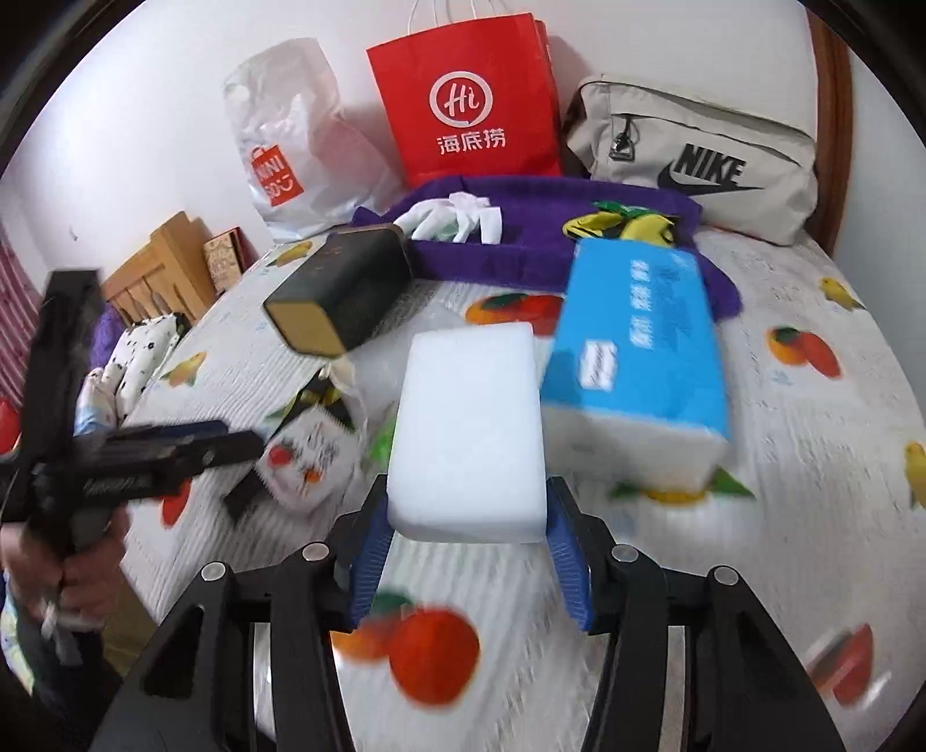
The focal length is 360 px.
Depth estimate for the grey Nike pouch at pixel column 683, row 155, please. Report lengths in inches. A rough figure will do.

approximately 11 inches

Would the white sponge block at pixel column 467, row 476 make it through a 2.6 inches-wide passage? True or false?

true

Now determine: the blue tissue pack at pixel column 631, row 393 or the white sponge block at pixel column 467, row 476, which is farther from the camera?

the blue tissue pack

